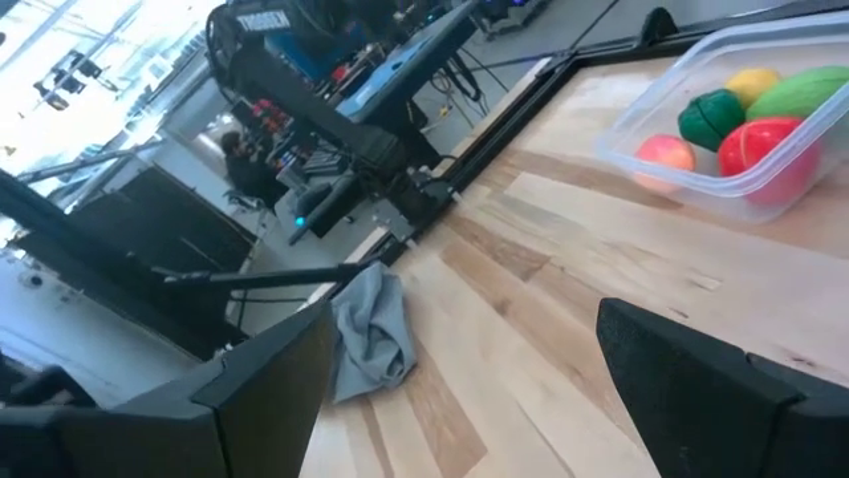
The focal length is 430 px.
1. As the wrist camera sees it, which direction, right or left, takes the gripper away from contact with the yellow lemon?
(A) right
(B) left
(B)
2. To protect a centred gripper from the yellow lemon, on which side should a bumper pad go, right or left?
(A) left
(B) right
(B)
